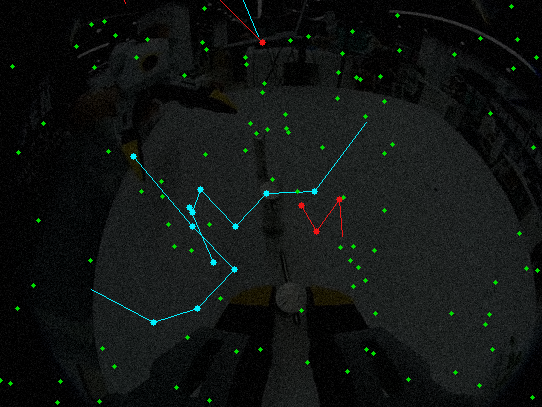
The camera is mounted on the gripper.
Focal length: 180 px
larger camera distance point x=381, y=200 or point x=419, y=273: point x=381, y=200
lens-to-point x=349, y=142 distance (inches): 11.8
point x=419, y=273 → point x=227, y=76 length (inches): 175.6
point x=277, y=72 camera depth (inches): 61.0
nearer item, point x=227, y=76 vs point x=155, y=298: point x=155, y=298
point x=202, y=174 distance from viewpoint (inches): 9.7
